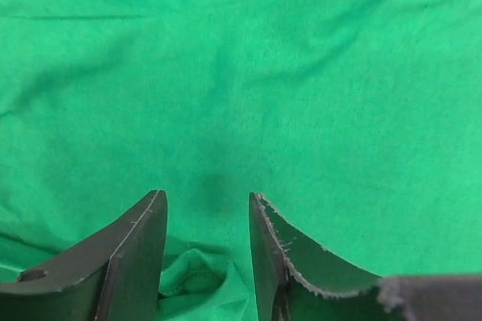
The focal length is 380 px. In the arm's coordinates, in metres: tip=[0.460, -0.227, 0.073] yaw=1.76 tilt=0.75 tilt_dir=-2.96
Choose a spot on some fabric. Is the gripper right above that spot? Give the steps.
Fabric: at (113, 52)
Going straight down, the gripper lands at: (209, 175)
Error right in the image ≈ -0.049 m
Error up in the image ≈ 0.062 m
Image right, in the arm's axes = (cos(yaw), sin(yaw)) = (cos(1.76), sin(1.76)) = (-0.188, 0.982)
Image up, in the arm's axes = (-sin(yaw), cos(yaw)) = (-0.982, -0.188)
Move = error right × image right + error up × image up = -0.049 × (-0.188, 0.982) + 0.062 × (-0.982, -0.188) = (-0.052, -0.060) m
New position = tip + move = (0.460, -0.227) + (-0.052, -0.060) = (0.408, -0.287) m
Distance to move = √((-0.052)² + (-0.060)²) = 0.079 m
Lined up (within 0.02 m)? 0.079 ≥ 0.02, so no
